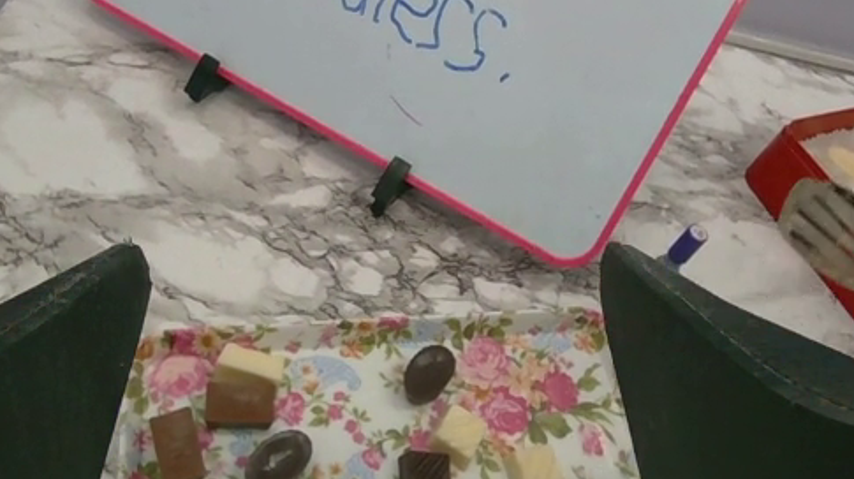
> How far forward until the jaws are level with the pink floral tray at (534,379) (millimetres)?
116
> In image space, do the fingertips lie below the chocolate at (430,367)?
no
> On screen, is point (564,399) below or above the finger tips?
below
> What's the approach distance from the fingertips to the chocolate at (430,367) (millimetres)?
107
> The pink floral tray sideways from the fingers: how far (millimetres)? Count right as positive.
85
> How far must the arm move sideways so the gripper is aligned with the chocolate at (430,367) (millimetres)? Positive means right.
20
